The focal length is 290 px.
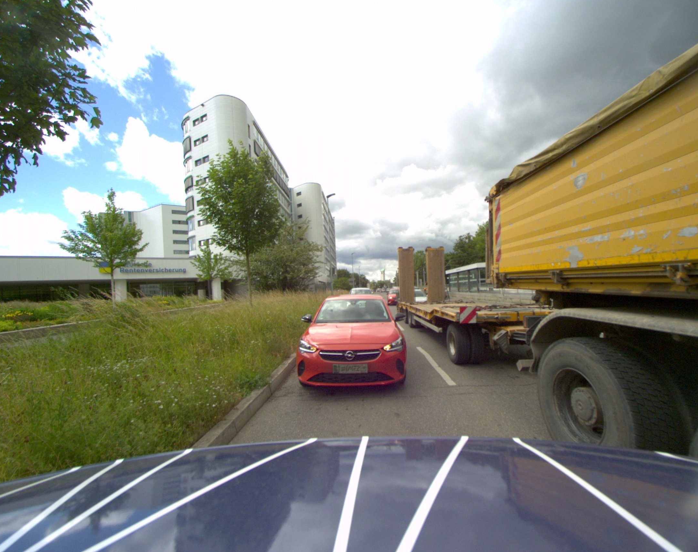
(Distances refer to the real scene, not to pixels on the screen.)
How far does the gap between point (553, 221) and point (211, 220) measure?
37.5 feet

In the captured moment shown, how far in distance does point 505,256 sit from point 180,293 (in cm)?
4769

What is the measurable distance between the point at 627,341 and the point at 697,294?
27.0 inches

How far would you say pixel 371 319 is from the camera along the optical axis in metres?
6.05

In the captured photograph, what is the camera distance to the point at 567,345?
2.60 metres

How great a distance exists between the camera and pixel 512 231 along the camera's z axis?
2963mm

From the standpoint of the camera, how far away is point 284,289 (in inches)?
861

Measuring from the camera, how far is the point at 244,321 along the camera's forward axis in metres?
7.51

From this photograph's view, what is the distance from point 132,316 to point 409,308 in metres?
8.01

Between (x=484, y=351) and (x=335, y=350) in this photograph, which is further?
(x=484, y=351)

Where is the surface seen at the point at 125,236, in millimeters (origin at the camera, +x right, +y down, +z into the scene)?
(-11974, -2067, 16808)

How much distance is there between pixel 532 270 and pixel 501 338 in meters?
2.72

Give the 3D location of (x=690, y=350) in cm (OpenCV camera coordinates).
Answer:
(194, 42, 153)

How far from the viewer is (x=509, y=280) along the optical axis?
9.93ft

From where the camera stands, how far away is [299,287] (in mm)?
22363

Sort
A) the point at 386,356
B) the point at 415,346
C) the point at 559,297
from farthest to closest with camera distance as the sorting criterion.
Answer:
1. the point at 415,346
2. the point at 386,356
3. the point at 559,297

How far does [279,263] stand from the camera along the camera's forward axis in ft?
66.3

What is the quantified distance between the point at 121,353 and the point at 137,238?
48.6 ft

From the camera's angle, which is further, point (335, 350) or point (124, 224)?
point (124, 224)

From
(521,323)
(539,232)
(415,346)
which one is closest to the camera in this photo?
(539,232)

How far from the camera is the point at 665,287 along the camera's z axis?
1.40 m

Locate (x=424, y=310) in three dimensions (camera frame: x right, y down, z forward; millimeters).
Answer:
(2544, 1146, 9560)

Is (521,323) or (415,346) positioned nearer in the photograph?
(521,323)
